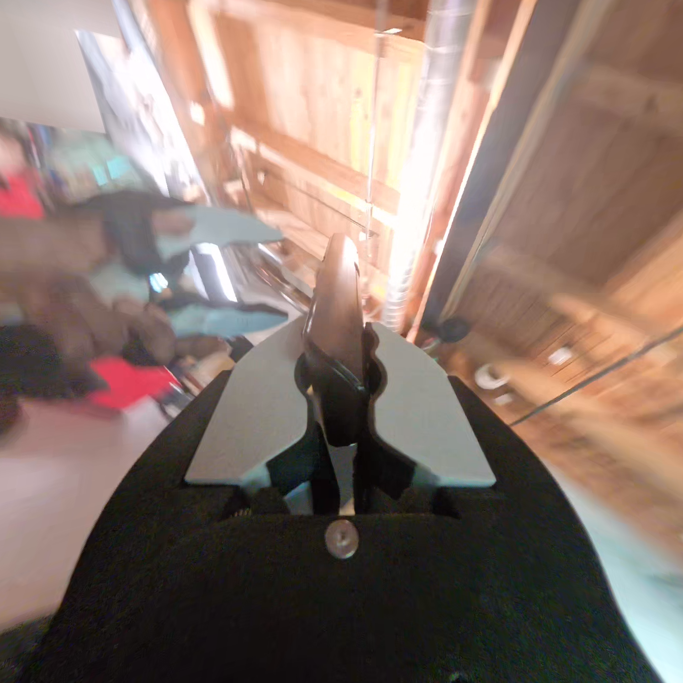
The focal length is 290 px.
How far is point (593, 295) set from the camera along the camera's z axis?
2321 mm

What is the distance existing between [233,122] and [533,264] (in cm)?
426.6

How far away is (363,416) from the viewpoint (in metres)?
0.104

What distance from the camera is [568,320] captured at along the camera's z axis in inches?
106.07

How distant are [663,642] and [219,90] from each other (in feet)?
30.386

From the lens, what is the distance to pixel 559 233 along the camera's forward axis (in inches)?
89.99

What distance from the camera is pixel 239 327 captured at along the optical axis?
207 mm

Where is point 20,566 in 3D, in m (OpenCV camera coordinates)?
(-0.229, 0.160, 0.204)

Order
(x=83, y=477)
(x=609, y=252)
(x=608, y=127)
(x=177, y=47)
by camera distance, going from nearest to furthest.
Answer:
(x=83, y=477) → (x=608, y=127) → (x=609, y=252) → (x=177, y=47)

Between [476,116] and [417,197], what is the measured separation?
2.754 feet

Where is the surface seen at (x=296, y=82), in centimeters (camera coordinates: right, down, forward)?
(-48.8, -283.3, 313.3)

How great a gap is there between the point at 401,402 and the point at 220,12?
16.859 ft

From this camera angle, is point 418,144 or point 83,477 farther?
point 418,144

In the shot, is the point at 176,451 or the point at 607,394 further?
the point at 607,394

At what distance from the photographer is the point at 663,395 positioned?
2526 mm

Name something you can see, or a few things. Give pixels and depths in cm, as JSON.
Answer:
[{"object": "remote", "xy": [338, 295], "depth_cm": 11.3}]

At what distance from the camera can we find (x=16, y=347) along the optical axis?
0.462 feet

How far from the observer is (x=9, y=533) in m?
0.215
